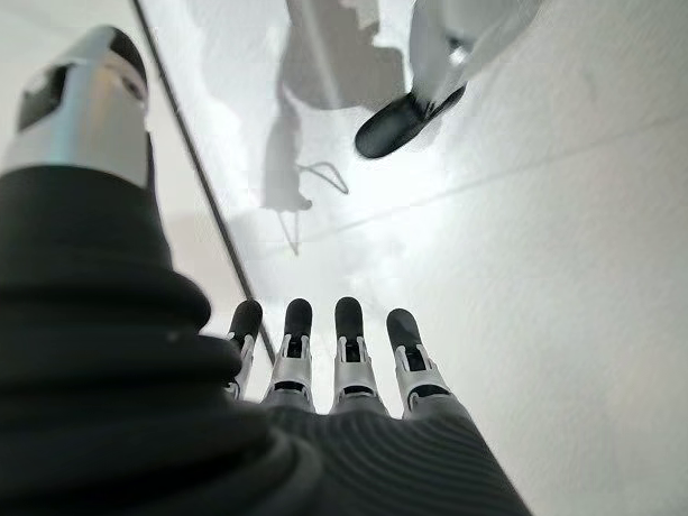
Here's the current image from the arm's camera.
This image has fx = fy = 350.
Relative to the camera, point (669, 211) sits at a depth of 24 in.
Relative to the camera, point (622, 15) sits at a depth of 22 in.
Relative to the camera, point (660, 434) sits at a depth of 27 in.
